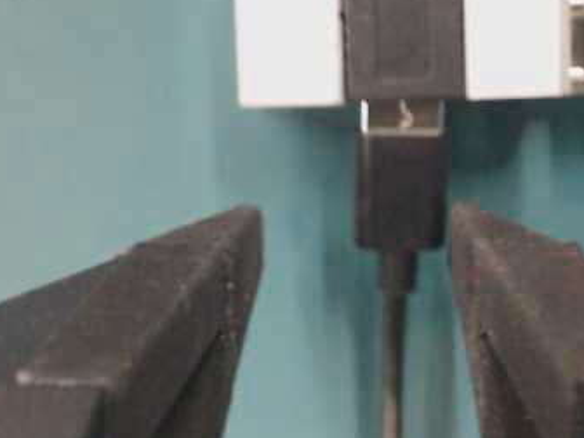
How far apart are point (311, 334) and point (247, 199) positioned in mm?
24

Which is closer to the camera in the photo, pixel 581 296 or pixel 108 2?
pixel 581 296

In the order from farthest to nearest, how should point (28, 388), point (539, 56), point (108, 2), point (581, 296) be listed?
point (108, 2) → point (539, 56) → point (581, 296) → point (28, 388)

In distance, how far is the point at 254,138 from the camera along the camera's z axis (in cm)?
17.7

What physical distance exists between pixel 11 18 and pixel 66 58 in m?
0.010

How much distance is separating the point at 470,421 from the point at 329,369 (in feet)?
0.080

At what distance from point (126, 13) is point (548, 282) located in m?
0.088

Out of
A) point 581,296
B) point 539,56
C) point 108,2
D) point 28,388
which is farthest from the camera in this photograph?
point 108,2

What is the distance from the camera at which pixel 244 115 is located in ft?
0.579

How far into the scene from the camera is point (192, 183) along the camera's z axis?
17.8cm

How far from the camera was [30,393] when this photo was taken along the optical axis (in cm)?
8.5

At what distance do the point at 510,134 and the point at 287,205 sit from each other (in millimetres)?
37

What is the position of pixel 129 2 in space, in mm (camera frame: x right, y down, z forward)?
(-25, -33, 175)

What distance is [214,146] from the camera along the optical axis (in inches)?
6.98

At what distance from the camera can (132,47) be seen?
0.176 metres

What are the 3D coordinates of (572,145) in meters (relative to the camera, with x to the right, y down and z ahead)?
(0.044, -0.012, 0.175)

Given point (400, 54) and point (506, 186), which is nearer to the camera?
point (400, 54)

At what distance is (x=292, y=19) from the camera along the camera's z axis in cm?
15.3

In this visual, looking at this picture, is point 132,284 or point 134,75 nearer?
point 132,284

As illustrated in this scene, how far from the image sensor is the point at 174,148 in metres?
0.178

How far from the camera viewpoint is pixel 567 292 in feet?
0.364

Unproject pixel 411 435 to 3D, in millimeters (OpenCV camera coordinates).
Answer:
(19, 35, 181)
